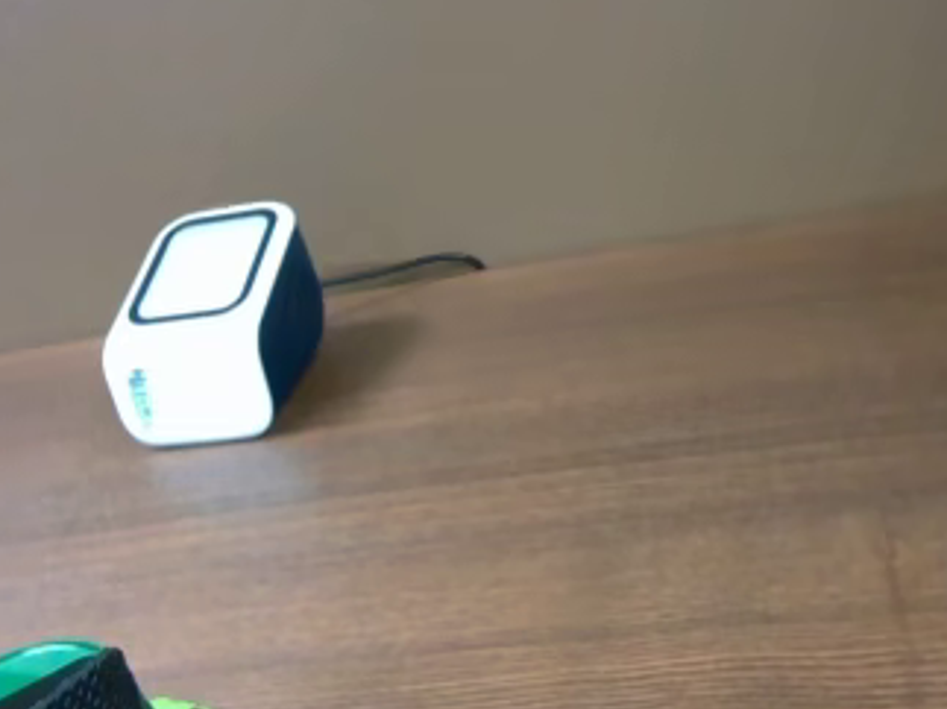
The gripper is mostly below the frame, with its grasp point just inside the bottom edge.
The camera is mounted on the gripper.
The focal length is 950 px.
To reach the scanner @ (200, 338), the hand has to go left.
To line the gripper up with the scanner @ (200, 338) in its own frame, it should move 20 cm to the left and 12 cm down.
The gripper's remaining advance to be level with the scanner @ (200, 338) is 37 cm.
